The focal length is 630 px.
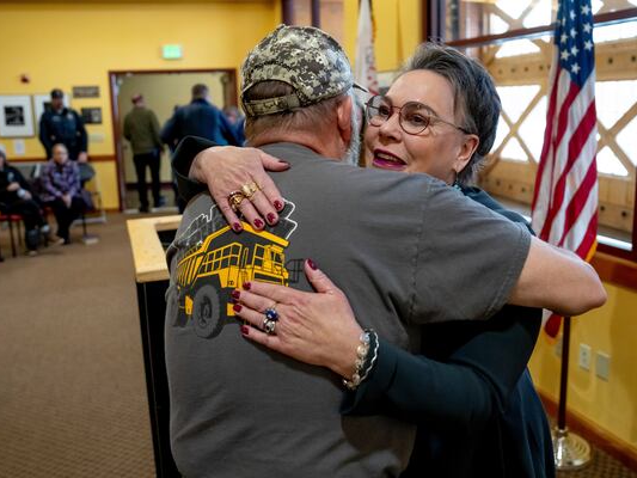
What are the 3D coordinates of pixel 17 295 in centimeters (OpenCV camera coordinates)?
(-246, 46, 520)

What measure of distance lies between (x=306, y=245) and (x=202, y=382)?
248 mm

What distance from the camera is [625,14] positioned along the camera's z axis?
2.43 m

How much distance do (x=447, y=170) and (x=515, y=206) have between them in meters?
3.04

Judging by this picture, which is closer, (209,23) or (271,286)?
(271,286)

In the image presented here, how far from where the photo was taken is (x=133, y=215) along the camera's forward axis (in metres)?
8.80

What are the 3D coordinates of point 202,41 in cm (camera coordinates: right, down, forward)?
(-165, -281, 901)

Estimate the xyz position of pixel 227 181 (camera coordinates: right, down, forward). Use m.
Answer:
(-0.14, -0.09, 0.97)

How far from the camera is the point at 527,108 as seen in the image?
3.82 metres

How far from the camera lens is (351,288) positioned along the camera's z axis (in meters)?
0.85

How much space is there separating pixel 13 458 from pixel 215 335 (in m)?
2.38

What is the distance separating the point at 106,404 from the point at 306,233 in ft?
9.07

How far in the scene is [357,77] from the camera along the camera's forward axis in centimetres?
452

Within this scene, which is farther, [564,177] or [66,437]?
[66,437]

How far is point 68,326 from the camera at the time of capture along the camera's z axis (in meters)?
4.43

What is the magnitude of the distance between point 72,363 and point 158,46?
20.3 feet

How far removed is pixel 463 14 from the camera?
4.02 meters

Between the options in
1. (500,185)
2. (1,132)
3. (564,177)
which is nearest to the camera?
(564,177)

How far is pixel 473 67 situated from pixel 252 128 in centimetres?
45

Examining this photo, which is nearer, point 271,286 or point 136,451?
point 271,286

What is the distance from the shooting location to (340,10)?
7099 millimetres

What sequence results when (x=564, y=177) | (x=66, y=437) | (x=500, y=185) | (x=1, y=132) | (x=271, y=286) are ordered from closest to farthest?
(x=271, y=286) → (x=564, y=177) → (x=66, y=437) → (x=500, y=185) → (x=1, y=132)

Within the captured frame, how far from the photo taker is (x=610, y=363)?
2.61m
